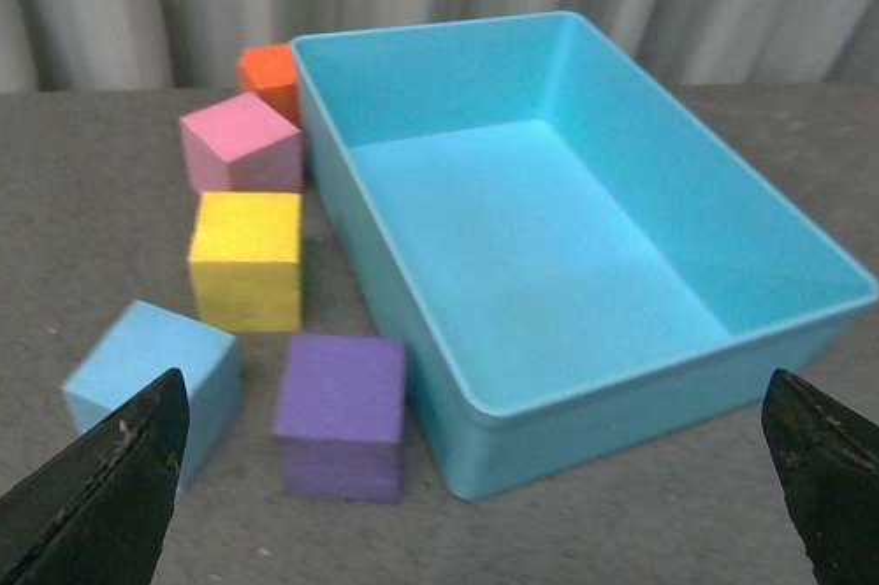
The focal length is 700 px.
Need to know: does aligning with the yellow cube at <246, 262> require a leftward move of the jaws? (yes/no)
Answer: Yes.
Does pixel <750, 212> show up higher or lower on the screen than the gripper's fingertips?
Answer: Pixel <750, 212> is higher in the picture.
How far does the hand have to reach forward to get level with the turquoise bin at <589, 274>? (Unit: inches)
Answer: Something like 13.0 inches.
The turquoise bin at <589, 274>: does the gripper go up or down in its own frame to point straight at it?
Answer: Move the gripper down.
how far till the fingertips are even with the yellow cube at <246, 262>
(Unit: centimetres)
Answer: Estimated 24.2 centimetres.
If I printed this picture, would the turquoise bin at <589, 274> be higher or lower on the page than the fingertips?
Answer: The turquoise bin at <589, 274> is higher in the picture.
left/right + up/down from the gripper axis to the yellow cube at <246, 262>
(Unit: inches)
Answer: Go 3.7 inches left and 5.3 inches down.
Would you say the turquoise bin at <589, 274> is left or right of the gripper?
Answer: It's right for the turquoise bin at <589, 274>.
